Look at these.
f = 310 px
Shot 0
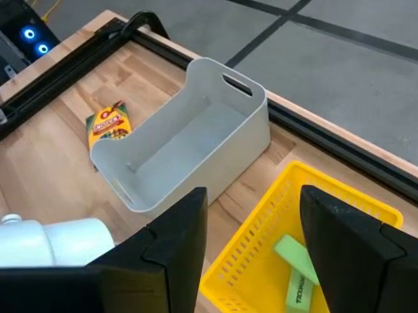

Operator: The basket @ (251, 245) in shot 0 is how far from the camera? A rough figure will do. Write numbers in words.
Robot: Thirty centimetres
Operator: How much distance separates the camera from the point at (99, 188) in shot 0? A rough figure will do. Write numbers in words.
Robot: Forty-five centimetres
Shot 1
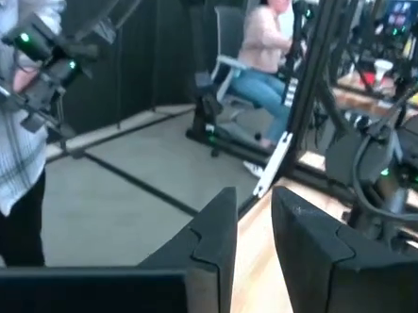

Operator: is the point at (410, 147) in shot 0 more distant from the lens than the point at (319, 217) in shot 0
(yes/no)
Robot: Yes
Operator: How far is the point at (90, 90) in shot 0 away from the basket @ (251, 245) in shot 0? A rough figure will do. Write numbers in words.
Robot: Forty-five centimetres
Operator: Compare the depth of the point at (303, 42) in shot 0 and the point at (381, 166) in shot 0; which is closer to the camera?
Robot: The point at (381, 166) in shot 0
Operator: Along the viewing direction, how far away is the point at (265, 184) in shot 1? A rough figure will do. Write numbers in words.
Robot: Sixty-four centimetres
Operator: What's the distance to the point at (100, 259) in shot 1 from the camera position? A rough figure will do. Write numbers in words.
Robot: One hundred fifty centimetres
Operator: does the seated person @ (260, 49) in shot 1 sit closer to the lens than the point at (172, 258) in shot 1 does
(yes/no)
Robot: No
